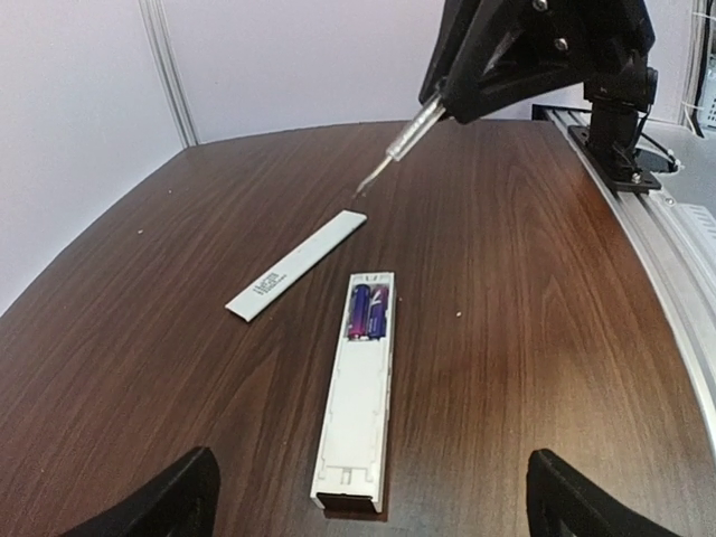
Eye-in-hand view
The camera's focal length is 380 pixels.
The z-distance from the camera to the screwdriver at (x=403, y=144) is 0.140 m.
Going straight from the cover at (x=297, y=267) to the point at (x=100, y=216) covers 0.437 m.
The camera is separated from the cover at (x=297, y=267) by 0.301 m.
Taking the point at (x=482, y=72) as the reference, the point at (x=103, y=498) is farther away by 0.030 m.
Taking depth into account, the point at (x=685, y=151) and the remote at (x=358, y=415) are 0.593 m apart.
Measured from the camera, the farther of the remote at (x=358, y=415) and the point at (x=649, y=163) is the point at (x=649, y=163).
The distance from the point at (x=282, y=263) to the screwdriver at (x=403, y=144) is 0.192 m.
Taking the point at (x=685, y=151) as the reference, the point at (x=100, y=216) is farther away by 0.096 m.
